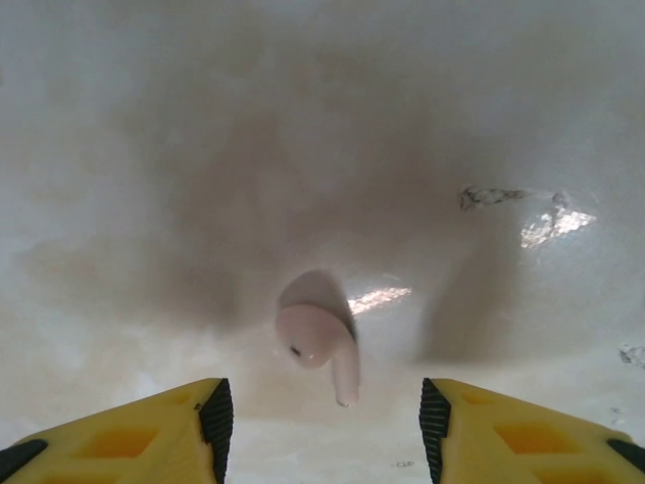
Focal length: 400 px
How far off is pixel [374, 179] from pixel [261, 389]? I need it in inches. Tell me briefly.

Approximately 2.7 inches.

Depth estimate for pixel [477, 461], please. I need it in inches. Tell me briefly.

I'd estimate 2.4 inches.

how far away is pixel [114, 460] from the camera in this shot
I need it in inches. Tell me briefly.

2.3 inches.

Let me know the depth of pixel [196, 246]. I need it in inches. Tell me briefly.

Roughly 3.8 inches.

